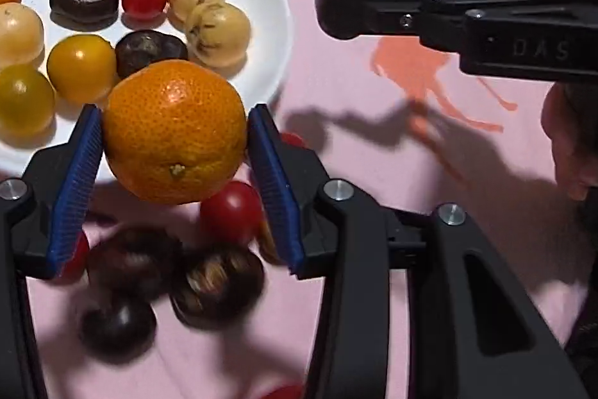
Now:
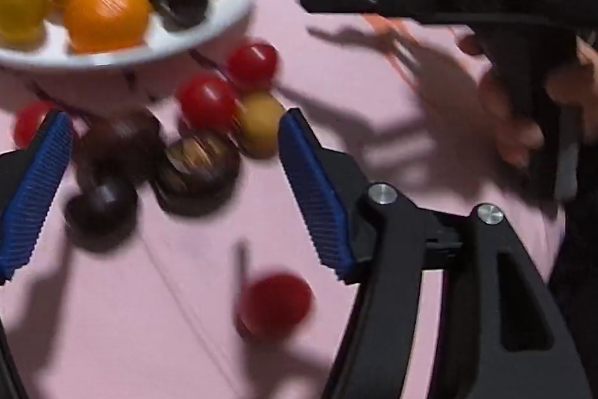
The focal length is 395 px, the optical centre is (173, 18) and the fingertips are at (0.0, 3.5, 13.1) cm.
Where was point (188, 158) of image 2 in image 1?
[206, 279]
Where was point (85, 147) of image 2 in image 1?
[101, 267]
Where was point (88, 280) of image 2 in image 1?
[104, 386]
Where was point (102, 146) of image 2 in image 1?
[117, 273]
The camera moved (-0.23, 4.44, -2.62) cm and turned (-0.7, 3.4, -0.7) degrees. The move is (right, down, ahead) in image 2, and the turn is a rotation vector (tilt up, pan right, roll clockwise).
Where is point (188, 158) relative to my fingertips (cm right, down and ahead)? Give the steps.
In image 1: (206, 279)
Lens distortion: too large to triangulate
Estimated depth ≈ 16.4 cm
Right of the camera ≈ 0.6 cm
Down from the camera ≈ 6.1 cm
Offset = (right, down, depth) − fingertips = (0.6, 6.1, 16.4) − (0.0, 3.5, 13.1) = (0.6, 2.6, 3.3) cm
Would closing now pinch that exact spot? no
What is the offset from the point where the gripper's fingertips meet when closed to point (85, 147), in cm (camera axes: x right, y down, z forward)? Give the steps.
In image 1: (101, 267)
Lens distortion: too large to triangulate
Estimated depth ≈ 15.6 cm
Right of the camera ≈ -3.7 cm
Down from the camera ≈ 5.4 cm
Offset = (right, down, depth) − fingertips = (-3.7, 5.4, 15.6) − (0.0, 3.5, 13.1) = (-3.7, 1.9, 2.5) cm
Would closing now pinch that exact spot? no
